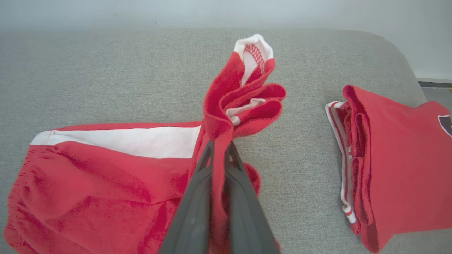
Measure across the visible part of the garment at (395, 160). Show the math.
Real size ≈ 16.2 cm
Endpoints: (385, 97), (408, 232)
Size in pixels = √((408 − 385)² + (232 − 97)²) = 137 px
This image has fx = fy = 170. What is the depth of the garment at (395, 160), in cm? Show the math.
Distance from the camera = focal length × real size / size in pixels = 170 × 16.2 / 137 = 20.1 cm
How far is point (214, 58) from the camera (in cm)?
26.9
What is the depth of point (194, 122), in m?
0.221
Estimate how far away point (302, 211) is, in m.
0.199
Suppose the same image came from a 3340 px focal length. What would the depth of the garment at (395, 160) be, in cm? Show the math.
Distance from the camera = focal length × real size / size in pixels = 3340 × 16.2 / 137 = 394.9 cm
